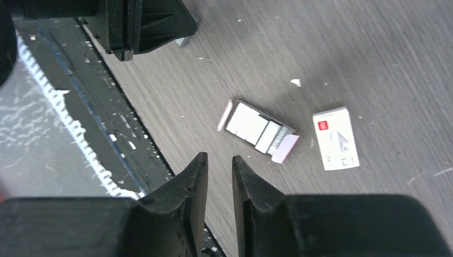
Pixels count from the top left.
1. How long is the small white box at <332, 120> in actual size in cm? Leave out the unit.
5.7
2. how far away is the small white box at <332, 120> from the camera in this shot
Report lengths in cm. Leave out the unit.
20.9
